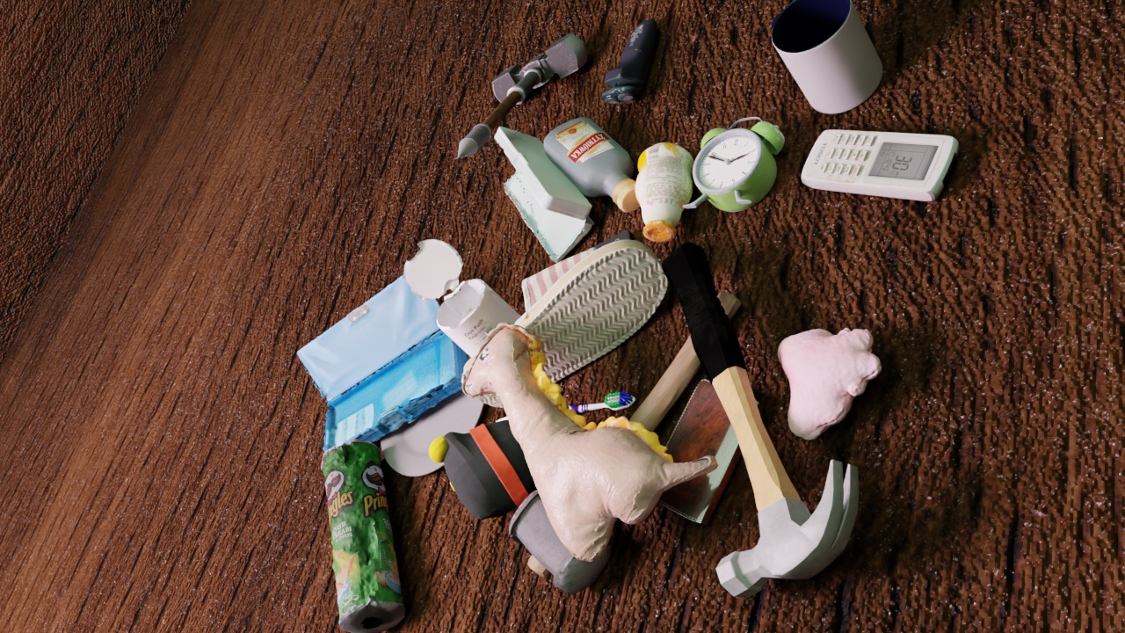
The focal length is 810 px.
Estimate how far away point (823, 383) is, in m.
0.66
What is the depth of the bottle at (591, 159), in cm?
97.4
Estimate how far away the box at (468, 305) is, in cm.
93.8
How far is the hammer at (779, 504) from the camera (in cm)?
70.1
